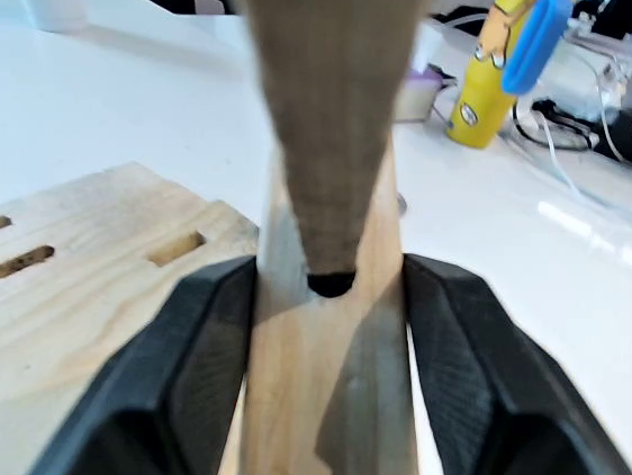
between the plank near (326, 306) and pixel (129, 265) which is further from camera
pixel (129, 265)
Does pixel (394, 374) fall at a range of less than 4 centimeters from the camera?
No.
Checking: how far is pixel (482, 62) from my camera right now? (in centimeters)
43.4
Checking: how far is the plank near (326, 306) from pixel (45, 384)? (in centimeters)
12.9
